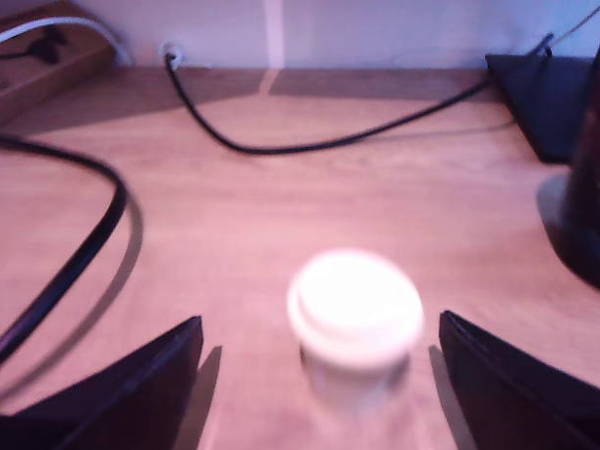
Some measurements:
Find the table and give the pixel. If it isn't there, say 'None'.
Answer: 279,215
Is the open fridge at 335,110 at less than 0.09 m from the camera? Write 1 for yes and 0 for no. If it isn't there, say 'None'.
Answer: None
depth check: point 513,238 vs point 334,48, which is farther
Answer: Point 334,48 is deeper.
